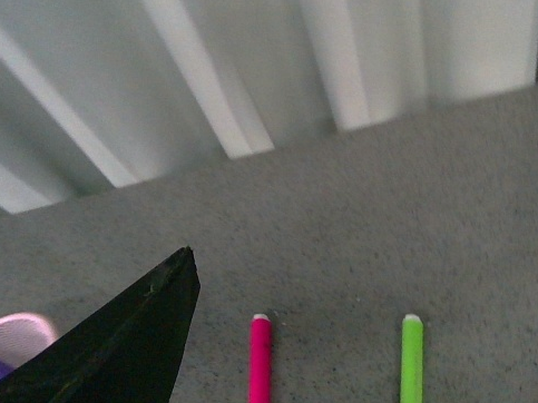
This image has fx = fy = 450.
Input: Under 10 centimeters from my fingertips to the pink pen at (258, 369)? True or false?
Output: false
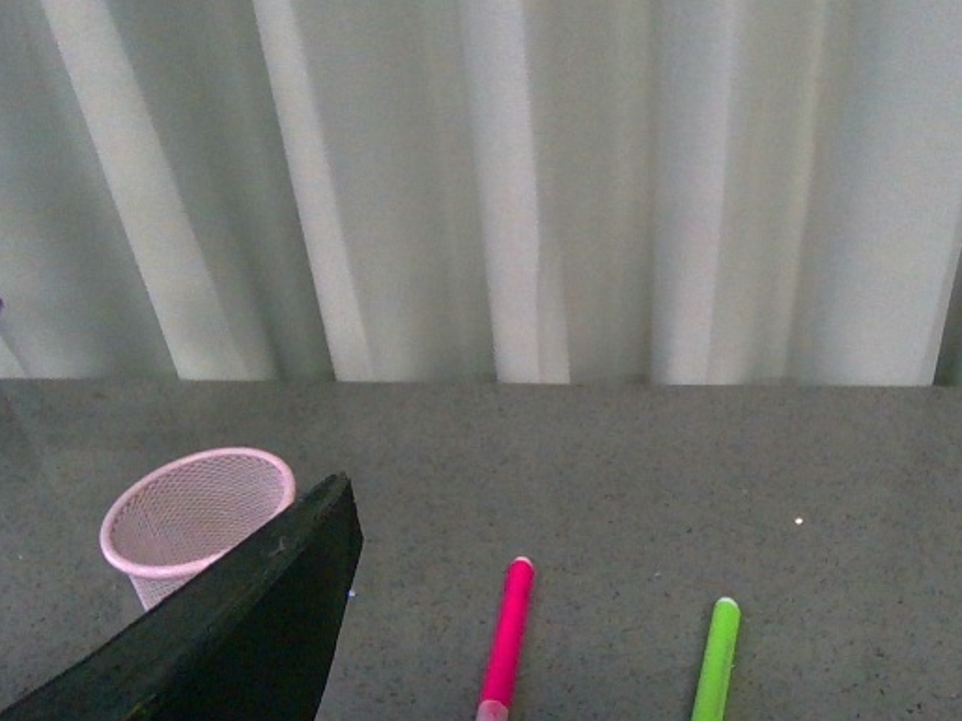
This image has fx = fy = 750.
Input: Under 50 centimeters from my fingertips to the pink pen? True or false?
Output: true
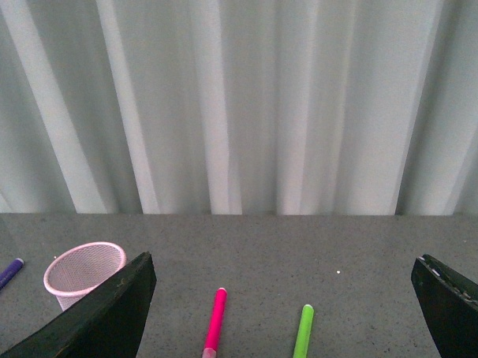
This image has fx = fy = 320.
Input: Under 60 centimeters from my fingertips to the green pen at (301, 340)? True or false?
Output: true
